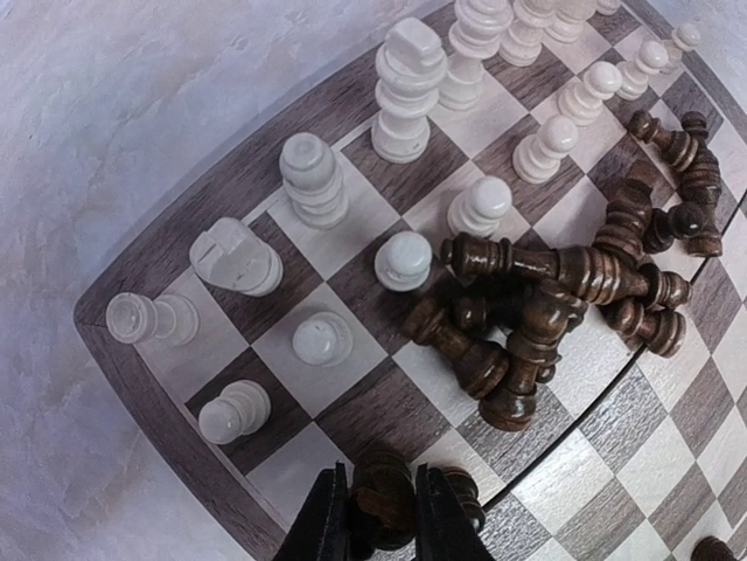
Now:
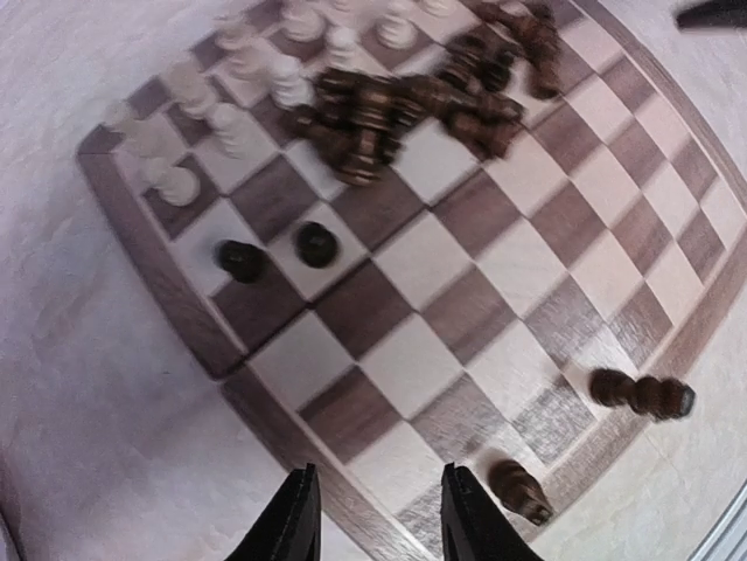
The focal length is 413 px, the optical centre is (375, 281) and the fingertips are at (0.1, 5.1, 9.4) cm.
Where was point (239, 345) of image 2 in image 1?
out of view
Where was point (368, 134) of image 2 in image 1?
[532, 371]
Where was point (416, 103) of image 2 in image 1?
[580, 299]
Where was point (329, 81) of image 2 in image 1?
[467, 257]
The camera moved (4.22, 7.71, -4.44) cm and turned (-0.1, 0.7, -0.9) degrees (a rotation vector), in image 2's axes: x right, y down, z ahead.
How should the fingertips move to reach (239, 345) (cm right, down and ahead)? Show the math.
In image 1: out of view, so can't triangulate
Depth by eye ≈ 15.7 cm
Right of the camera ≈ -5.4 cm
Down from the camera ≈ 2.5 cm
Offset = (right, down, depth) - fingertips = (-5.4, 2.5, 15.7) - (0.1, 5.1, 9.4) = (-5.5, -2.6, 6.3) cm
Would the fingertips close on that exact spot? no
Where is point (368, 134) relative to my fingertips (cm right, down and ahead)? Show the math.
In image 1: (532, 371)
Lens distortion: small
With the camera's turn undone = (532, 371) rotated by (0.1, -0.7, 0.9) degrees = (525, 372)
Shift in y = 372 - 134 = 238 px
Pixels from centre = 372 - 281 = 91 px
Depth = (focal length * move down - pixels from centre * move ahead) / shift = (413 * 7.71 - 91 * (-4.44)) / 238 = (3184.23 - (-404.04)) / 238 = 3588.27 / 238 = 15.1 cm
Right of the camera ≈ -0.3 cm
Down from the camera ≈ -5.5 cm
Offset = (right, down, depth) - fingertips = (-0.3, -5.5, 15.1) - (0.1, 5.1, 9.4) = (-0.4, -10.6, 5.7) cm
Would the fingertips close on that exact spot? no
